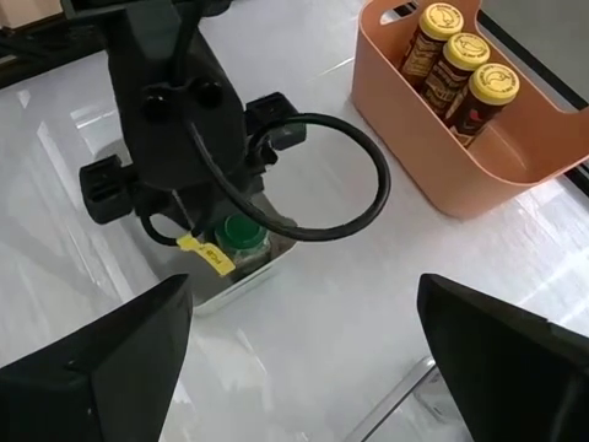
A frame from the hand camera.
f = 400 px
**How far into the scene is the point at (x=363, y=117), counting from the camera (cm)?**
roughly 55.6 centimeters

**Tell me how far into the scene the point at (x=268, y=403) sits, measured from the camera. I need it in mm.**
roughly 392 millimeters

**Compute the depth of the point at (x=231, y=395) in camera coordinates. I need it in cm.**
roughly 39.1 centimeters

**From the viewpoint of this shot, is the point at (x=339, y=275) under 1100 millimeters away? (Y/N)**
Y

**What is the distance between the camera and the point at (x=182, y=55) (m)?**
roughly 0.179 meters

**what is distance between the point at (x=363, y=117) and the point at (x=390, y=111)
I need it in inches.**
roughly 3.1 inches

